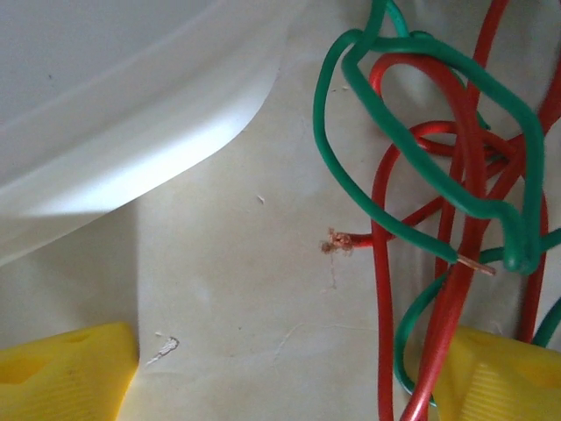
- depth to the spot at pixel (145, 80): 10.1cm
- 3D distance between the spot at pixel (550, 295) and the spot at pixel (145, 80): 13.3cm
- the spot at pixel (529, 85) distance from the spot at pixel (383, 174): 5.7cm
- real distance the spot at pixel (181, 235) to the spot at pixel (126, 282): 2.0cm
